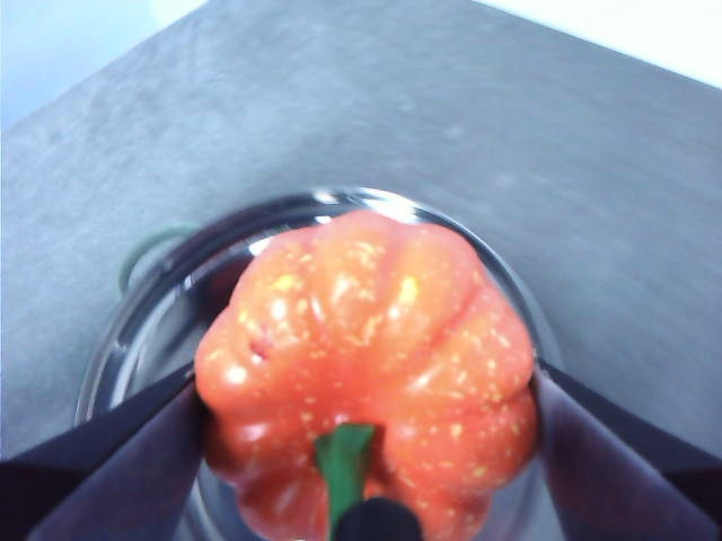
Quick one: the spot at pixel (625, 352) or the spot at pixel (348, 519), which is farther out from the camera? spot at pixel (625, 352)
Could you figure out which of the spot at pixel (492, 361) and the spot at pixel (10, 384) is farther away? spot at pixel (10, 384)
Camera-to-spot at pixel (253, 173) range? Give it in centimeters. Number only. 51.3
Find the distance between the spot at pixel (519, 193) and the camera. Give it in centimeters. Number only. 46.4
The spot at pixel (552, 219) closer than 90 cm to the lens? Yes
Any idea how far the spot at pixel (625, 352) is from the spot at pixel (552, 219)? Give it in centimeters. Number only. 12.9
